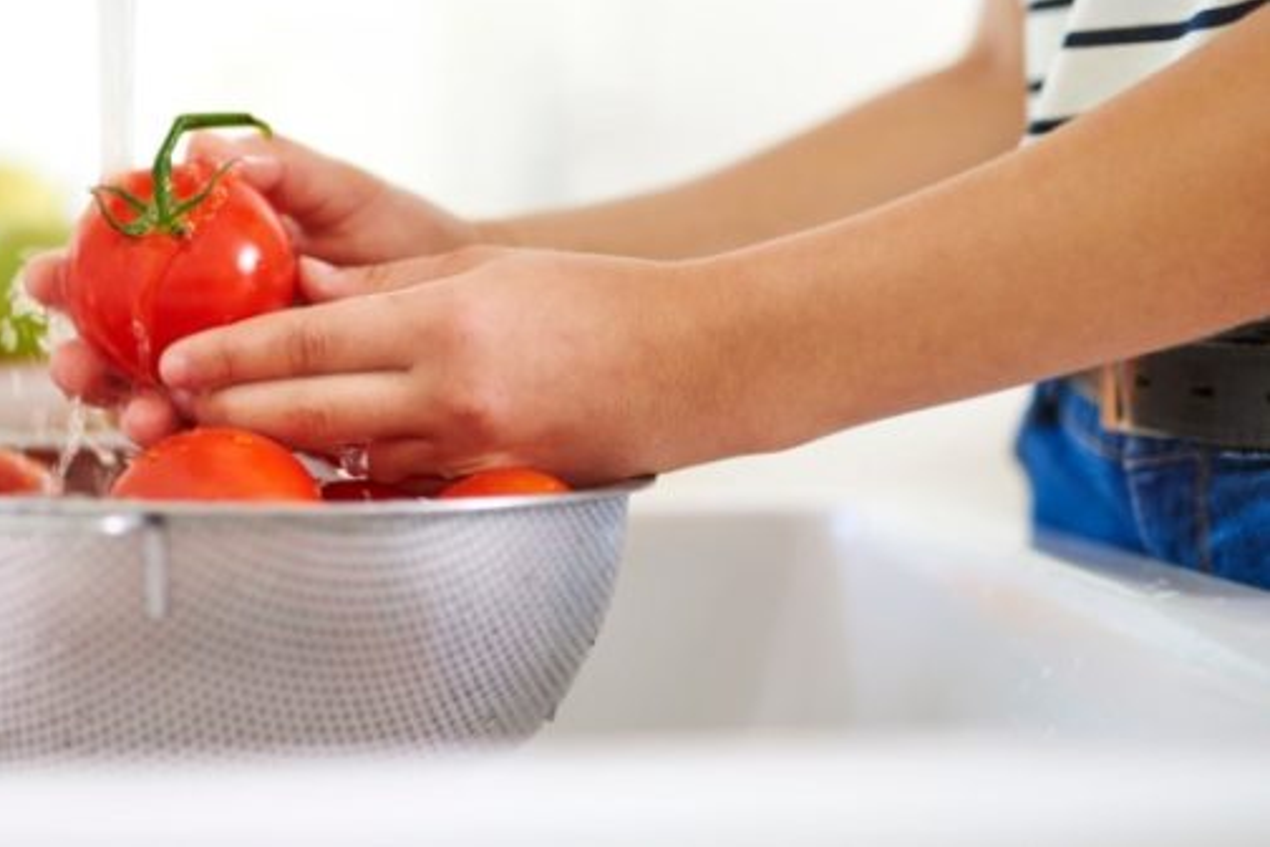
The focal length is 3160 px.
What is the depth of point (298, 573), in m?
0.88
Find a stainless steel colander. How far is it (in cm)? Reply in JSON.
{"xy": [187, 611], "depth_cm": 87.7}
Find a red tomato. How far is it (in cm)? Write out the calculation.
Position in the image: (175, 255)
Edges: (81, 336), (263, 129)
Span in the image = √((263 − 81)² + (336 − 129)²) = 276 px
True span ≈ 8.5 cm
Distance from the camera = focal length × true span / span in the image = 3160 × 8.5 / 276 = 97.3 cm
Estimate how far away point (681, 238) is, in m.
1.22
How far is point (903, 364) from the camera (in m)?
0.92
